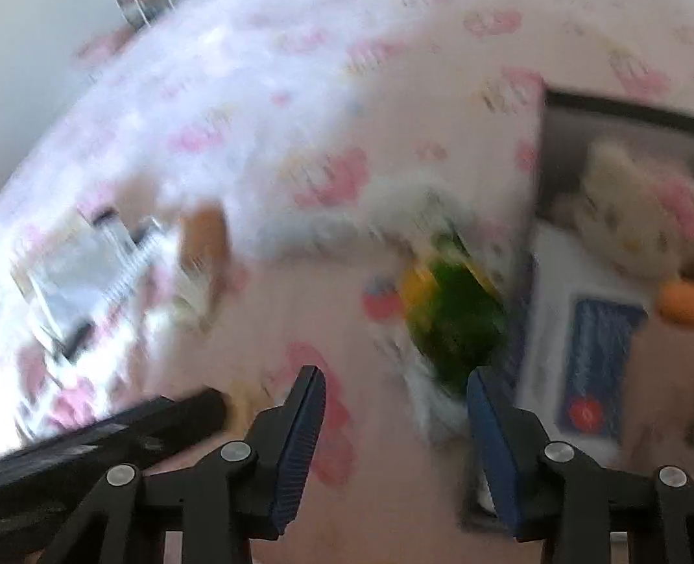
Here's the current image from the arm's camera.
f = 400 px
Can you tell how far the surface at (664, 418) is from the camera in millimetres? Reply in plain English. Along the camera's viewing axis, the surface at (664, 418) is 133 millimetres out.
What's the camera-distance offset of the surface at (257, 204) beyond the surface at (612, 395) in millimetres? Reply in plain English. Along the depth axis, the surface at (257, 204) lies beyond the surface at (612, 395) by 200 millimetres.
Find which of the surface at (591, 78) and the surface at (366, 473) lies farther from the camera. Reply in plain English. Comparing how far the surface at (591, 78) and the surface at (366, 473) are from the camera, the farther is the surface at (591, 78).
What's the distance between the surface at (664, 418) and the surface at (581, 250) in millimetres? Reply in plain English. The distance from the surface at (664, 418) to the surface at (581, 250) is 104 millimetres.
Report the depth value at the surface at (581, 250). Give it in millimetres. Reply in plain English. The camera's distance to the surface at (581, 250) comes out to 195 millimetres.
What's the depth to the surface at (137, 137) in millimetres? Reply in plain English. The estimated depth of the surface at (137, 137) from the camera is 502 millimetres.
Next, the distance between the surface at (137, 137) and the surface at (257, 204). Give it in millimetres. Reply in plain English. The distance of the surface at (137, 137) from the surface at (257, 204) is about 305 millimetres.
